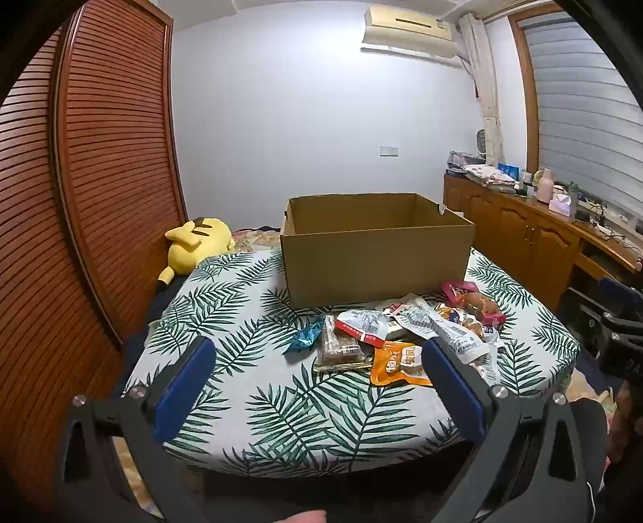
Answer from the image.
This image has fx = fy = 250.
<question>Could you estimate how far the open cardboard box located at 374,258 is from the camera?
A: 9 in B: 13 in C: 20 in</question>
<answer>B</answer>
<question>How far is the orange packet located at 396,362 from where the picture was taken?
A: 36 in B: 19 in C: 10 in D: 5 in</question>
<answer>C</answer>
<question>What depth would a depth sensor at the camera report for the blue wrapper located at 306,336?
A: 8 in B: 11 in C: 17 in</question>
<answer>B</answer>
